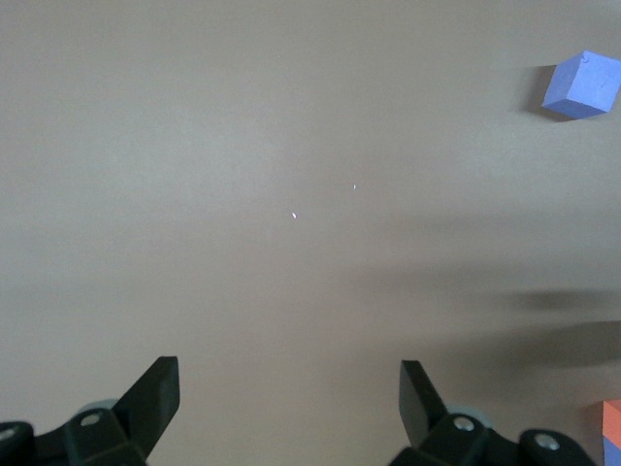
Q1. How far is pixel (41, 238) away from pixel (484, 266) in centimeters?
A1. 69.8 cm

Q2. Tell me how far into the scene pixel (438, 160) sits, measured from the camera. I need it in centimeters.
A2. 55.6 cm

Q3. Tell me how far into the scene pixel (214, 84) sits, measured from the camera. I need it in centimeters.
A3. 55.3 cm

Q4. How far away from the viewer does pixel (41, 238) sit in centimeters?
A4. 59.3 cm

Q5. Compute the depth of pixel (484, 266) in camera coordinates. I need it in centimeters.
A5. 57.5 cm

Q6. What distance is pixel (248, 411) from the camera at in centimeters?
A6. 62.2 cm

